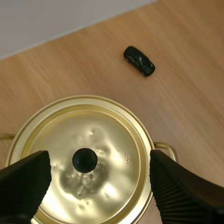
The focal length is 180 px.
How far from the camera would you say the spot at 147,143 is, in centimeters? ~22.7 cm
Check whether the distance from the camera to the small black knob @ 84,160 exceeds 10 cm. yes
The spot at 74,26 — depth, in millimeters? ~359 mm
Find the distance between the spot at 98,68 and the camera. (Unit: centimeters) ~34.0 cm
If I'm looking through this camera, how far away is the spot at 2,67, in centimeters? ~31.9 cm
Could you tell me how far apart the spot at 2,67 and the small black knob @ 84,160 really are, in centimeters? ~24.4 cm
